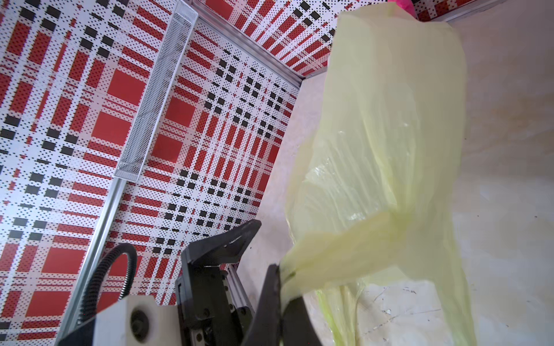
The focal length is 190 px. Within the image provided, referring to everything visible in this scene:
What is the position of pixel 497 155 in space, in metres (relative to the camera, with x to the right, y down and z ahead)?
(0.277, -0.017, 0.244)

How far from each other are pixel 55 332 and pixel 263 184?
73.8 centimetres

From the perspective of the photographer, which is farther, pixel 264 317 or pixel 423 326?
pixel 423 326

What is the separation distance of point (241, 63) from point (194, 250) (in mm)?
645

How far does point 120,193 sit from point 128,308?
562mm

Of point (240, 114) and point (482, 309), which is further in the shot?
point (240, 114)

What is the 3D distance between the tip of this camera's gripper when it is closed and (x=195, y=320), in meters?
0.13

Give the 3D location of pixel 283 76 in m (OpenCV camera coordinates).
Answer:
(0.019, -0.337, 0.747)

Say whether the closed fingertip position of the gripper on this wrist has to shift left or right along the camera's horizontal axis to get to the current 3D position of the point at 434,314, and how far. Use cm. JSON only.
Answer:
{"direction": "right", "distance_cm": 19.7}

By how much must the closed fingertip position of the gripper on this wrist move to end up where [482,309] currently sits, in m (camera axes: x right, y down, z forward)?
(0.228, 0.096, 0.123)

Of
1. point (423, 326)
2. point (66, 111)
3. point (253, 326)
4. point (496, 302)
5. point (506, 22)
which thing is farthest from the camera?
point (66, 111)

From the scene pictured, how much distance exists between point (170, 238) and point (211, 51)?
60.0 centimetres

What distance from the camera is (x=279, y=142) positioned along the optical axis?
2.658ft

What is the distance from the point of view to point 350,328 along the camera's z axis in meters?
0.32

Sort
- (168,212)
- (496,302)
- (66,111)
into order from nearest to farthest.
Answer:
(496,302) < (66,111) < (168,212)

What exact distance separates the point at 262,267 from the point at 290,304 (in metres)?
0.57

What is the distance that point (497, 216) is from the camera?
22.9 cm

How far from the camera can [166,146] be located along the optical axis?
0.62 metres

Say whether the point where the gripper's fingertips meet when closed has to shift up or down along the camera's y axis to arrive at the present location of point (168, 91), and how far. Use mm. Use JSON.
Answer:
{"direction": "up", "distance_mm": 251}

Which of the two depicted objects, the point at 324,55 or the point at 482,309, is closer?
the point at 482,309

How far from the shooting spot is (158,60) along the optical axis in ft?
1.79

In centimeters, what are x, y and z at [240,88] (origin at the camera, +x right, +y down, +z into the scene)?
(-13.9, -27.6, 69.9)

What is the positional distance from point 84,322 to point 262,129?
2.246ft

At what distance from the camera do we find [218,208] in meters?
0.73

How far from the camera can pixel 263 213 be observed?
68.4 cm

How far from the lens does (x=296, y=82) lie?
77.1 centimetres

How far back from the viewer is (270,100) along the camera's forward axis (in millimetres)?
761
